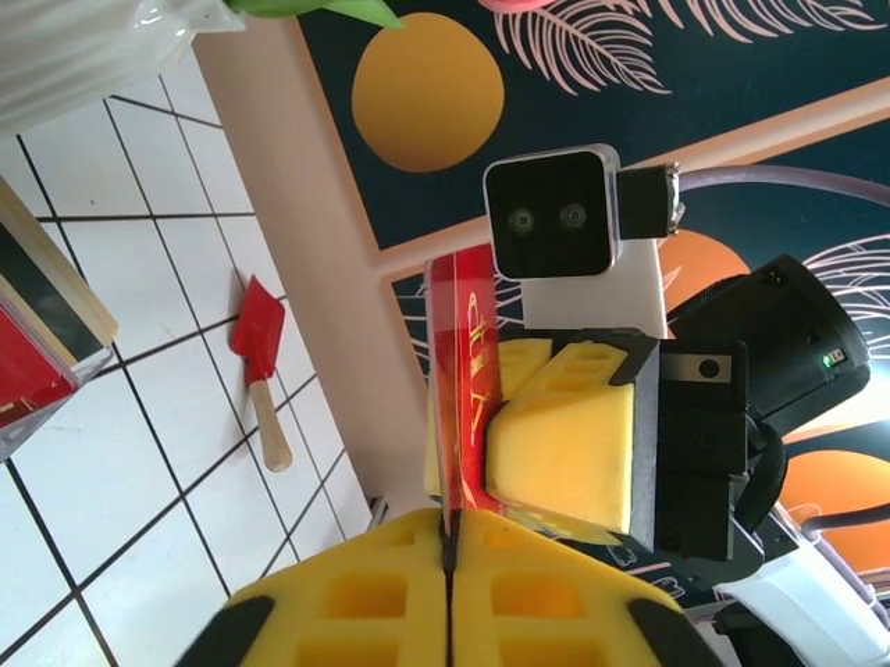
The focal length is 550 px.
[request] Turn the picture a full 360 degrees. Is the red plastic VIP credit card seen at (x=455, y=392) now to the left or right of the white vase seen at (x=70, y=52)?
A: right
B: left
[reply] A
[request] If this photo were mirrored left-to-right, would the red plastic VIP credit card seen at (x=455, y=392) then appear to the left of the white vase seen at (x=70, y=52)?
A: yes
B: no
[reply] A
